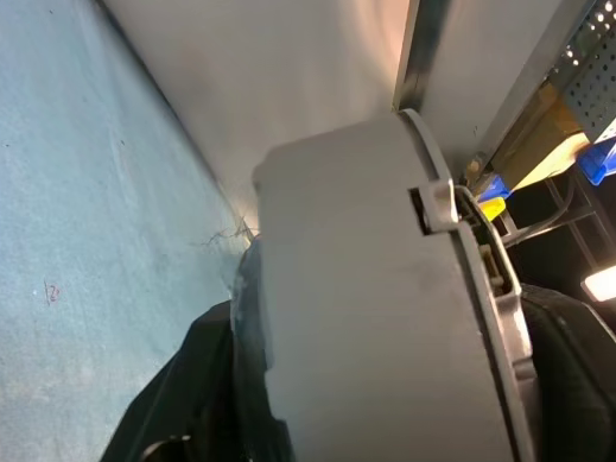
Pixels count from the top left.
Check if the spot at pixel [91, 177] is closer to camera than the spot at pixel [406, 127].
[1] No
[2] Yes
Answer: [1] No
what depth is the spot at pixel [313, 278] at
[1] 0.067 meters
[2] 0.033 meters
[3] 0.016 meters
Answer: [1] 0.067 meters
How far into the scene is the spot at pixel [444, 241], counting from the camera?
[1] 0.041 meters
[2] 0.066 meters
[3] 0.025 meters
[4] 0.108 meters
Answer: [2] 0.066 meters
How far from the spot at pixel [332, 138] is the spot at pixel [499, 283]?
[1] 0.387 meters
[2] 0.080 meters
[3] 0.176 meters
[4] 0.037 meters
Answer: [4] 0.037 meters
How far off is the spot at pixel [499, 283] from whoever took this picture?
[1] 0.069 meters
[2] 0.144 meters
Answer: [1] 0.069 meters
